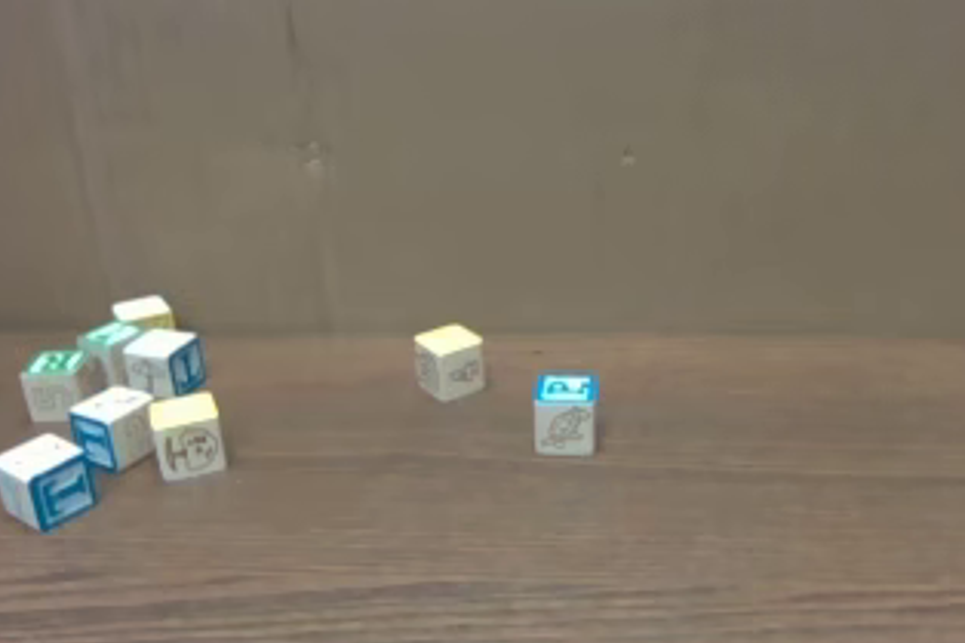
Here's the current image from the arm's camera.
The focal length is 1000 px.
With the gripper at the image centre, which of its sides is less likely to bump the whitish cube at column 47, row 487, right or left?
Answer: right
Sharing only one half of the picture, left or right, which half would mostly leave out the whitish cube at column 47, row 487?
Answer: right
